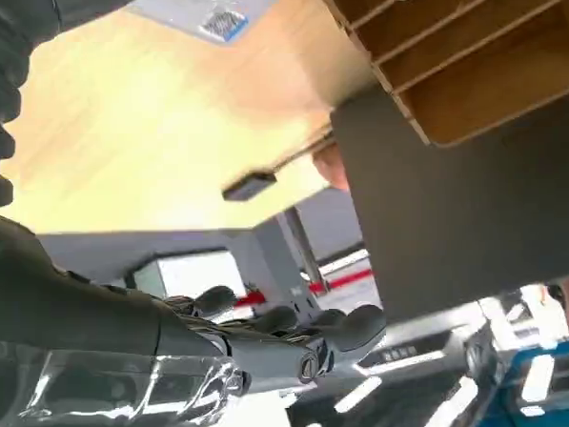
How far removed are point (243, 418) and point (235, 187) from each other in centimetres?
336.2

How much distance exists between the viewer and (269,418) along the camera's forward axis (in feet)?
11.814

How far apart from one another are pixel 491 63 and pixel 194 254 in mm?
3780

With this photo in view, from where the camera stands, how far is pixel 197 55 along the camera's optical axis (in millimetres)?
294

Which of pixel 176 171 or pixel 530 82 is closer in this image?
pixel 530 82

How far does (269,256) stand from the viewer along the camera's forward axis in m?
1.686

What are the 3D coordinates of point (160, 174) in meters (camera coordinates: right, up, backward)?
(-0.138, 0.043, -0.461)

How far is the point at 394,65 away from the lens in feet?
0.758

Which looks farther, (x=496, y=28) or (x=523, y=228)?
(x=523, y=228)

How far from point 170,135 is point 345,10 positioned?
238 mm

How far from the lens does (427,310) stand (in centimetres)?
35.4

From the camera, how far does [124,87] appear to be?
294mm

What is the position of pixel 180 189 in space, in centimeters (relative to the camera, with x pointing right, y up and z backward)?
(-13.2, 3.1, -52.5)

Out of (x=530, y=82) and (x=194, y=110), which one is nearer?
(x=530, y=82)

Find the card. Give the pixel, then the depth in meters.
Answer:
(212, 24), 0.248 meters

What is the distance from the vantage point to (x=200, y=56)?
0.971ft

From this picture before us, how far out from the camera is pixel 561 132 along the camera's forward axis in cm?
32.6

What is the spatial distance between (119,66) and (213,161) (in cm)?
21.3
